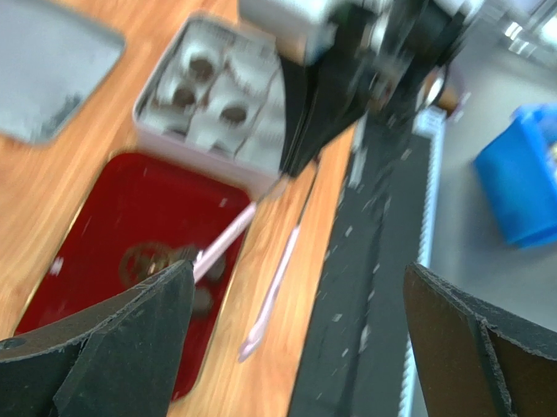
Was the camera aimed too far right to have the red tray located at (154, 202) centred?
yes
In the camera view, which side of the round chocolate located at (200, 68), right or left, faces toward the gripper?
right
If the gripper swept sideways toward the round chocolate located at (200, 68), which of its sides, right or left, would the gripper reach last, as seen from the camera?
left
